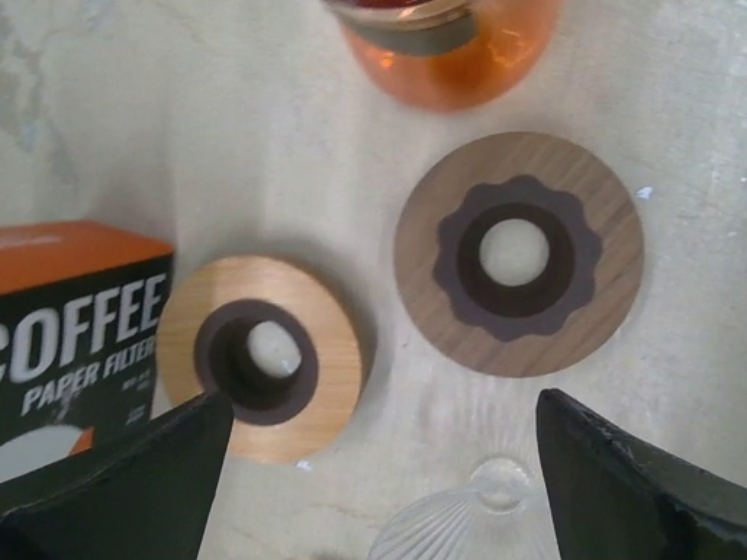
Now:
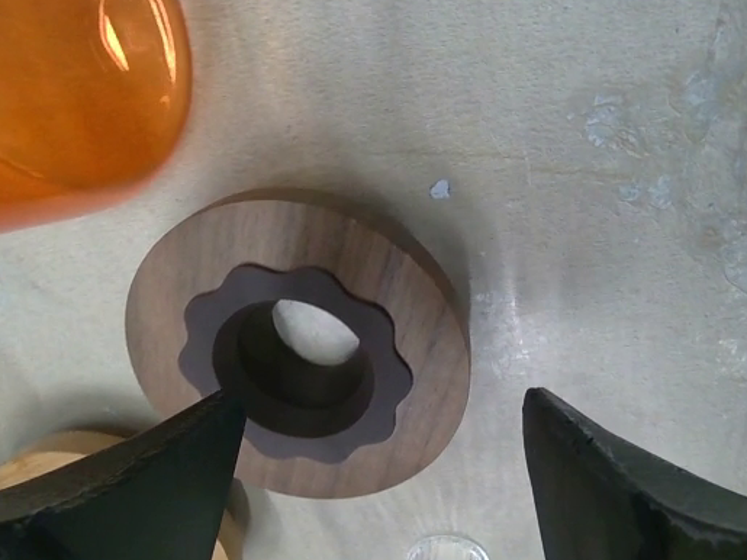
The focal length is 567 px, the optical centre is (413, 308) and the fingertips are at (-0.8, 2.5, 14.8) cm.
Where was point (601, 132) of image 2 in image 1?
out of view
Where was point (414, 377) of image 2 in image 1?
[594, 295]
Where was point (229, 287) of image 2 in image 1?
[504, 188]
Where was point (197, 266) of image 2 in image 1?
[496, 165]
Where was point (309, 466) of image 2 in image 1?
[481, 337]
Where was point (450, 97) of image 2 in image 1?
[678, 139]
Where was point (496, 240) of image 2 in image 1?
[664, 238]
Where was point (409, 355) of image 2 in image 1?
[600, 278]
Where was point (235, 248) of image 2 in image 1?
[528, 163]
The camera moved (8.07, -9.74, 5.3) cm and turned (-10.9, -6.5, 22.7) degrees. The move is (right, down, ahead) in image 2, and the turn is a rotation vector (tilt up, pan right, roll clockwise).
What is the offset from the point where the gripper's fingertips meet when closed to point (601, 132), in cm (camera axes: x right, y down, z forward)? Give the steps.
Match in image 1: out of view, so can't triangulate
Estimated depth ≈ 14.5 cm
Right of the camera = (x − centre x) × depth ÷ focal length = (601 − 413) × 14.5 ÷ 567 = 4.8 cm
Down from the camera = (y − centre y) × depth ÷ focal length = (132 − 308) × 14.5 ÷ 567 = -4.5 cm
Offset = (right, down, depth) − fingertips = (4.8, -4.5, 14.5) − (-0.8, 2.5, 14.8) = (5.6, -7.0, -0.3) cm
Between the fingers? no
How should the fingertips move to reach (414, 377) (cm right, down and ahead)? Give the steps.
Match in image 1: (594, 295)
Lens distortion: small
With the camera's turn undone = (594, 295) rotated by (10.9, 6.5, -22.7) degrees = (631, 96)
Shift in y = 96 − 377 = -281 px
Pixels from centre = 96 − 308 = -212 px
Depth = (focal length × move down − pixels from centre × move ahead) ÷ shift = (567 × (-9.74) − (-212) × 5.3) ÷ (-281) = (-5522.58 − (-1123.6)) ÷ (-281) = -4398.98 ÷ (-281) = 15.7 cm
Right of the camera = (x − centre x) × depth ÷ focal length = (414 − 413) × 15.7 ÷ 567 = 0.0 cm
Down from the camera = (y − centre y) × depth ÷ focal length = (377 − 308) × 15.7 ÷ 567 = 1.9 cm
Offset = (right, down, depth) − fingertips = (0.0, 1.9, 15.7) − (-0.8, 2.5, 14.8) = (0.8, -0.6, 0.9) cm
Between the fingers? maybe
